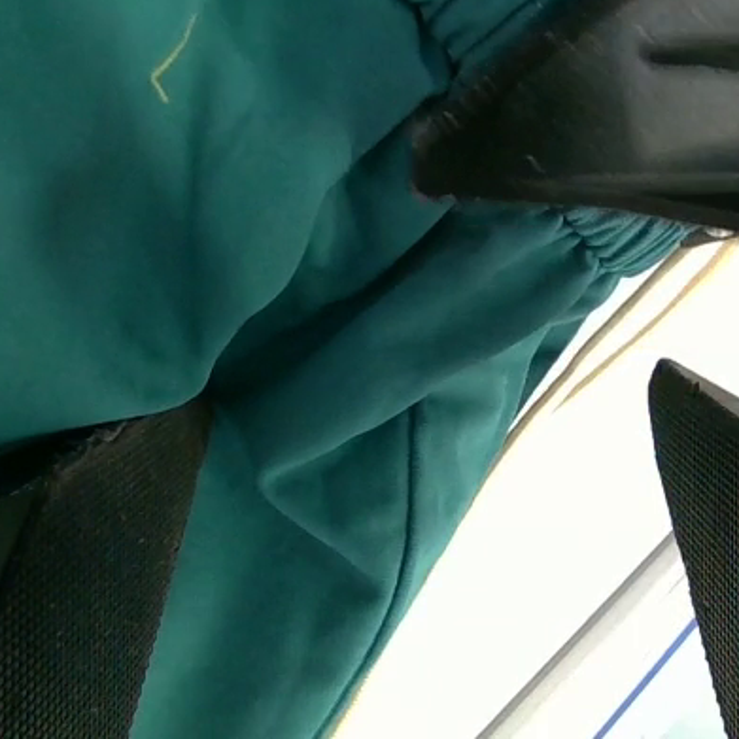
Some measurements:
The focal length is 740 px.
Question: With respect to the gripper, is the teal cloth @ column 127, row 63 located on the left or on the right?
Answer: left

Question: What is the projected distance from the fingertips to the teal cloth @ column 127, row 63 along the approach direction (centimetres)? Leave out the unit.
Answer: 2.0

